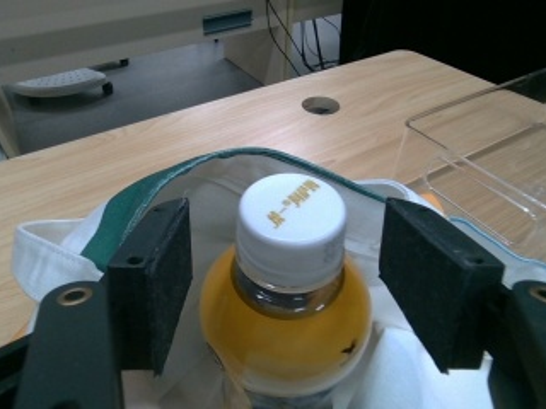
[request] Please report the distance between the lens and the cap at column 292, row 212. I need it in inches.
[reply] 3.9 in
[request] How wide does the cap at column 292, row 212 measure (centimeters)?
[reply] 2.8 cm
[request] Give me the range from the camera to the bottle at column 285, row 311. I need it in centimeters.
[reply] 10.6 cm
